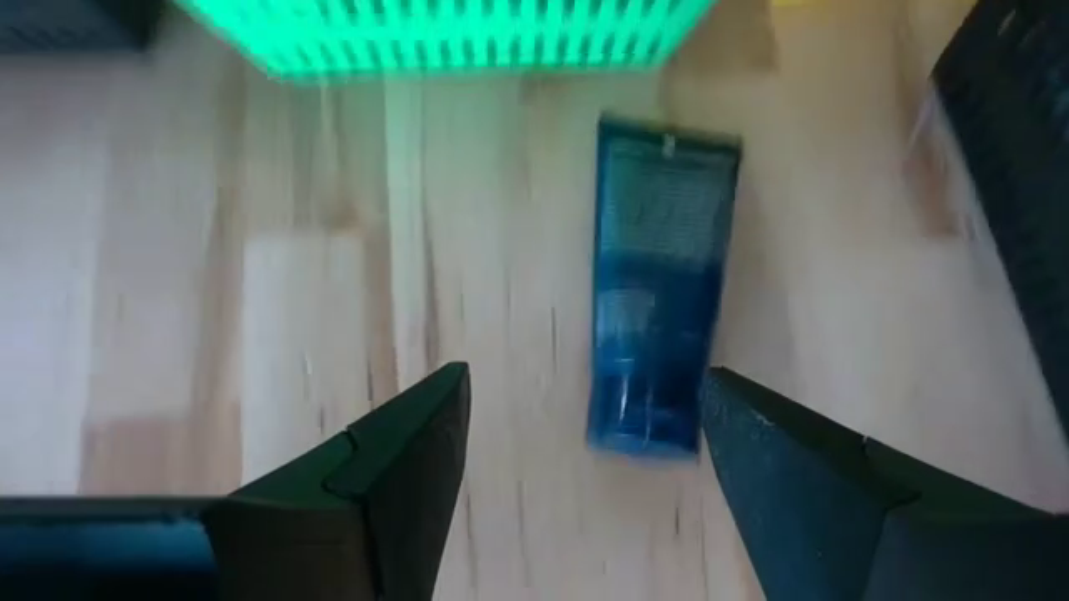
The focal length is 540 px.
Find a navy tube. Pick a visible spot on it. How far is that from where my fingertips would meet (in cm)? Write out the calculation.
Where the fingertips would meet: pixel (588, 399), depth ≈ 11.0 cm
Navy tube: pixel (658, 286), depth ≈ 13.8 cm
Ahead = object depth − fingertip depth = 13.8 − 11.0 = 2.8 cm
Right of the fingertips ≈ 2.1 cm
Down from the fingertips ≈ -2.4 cm
Total distance = √(ahead² + right² + down²) = √(2.8² + 2.1² + (-2.4)²) = 4.2 cm
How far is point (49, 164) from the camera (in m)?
0.164
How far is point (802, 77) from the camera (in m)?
0.178
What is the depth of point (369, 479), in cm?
6.3
